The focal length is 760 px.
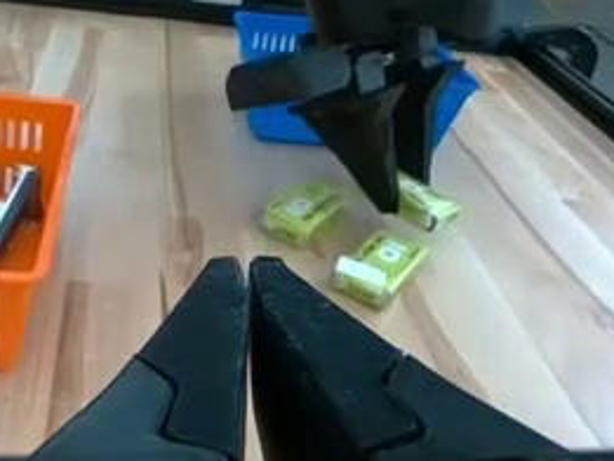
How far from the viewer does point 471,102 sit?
65.7 cm

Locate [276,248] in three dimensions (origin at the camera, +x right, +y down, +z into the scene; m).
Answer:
(-0.017, 0.009, 0.409)

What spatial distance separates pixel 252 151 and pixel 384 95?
0.424ft

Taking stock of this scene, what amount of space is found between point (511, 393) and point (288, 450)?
0.928 ft

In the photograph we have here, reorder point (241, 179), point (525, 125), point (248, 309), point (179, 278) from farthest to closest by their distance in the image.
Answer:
point (525, 125) > point (241, 179) > point (179, 278) > point (248, 309)

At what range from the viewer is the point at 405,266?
1.300 feet

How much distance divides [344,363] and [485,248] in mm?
391

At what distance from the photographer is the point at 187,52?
631 mm

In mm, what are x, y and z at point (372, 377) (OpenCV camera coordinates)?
(6, 14, 74)

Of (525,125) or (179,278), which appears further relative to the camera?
(525,125)

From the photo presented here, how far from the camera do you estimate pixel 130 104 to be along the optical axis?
1.713ft

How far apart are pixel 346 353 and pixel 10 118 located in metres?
0.335

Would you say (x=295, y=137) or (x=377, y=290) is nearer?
(x=377, y=290)

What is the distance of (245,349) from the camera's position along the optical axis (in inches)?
3.11

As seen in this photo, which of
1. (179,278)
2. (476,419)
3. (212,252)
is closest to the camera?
(476,419)

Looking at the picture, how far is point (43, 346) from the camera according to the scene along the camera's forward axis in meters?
0.307

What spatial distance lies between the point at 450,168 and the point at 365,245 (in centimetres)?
16.0

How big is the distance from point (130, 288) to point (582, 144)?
16.19 inches

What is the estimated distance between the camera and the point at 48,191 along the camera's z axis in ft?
1.253

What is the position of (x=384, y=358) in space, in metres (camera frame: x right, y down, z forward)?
(0.007, 0.012, 0.078)

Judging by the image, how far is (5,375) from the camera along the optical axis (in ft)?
0.952

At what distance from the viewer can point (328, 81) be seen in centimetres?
35.5

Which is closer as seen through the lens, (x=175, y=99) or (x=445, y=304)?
(x=445, y=304)
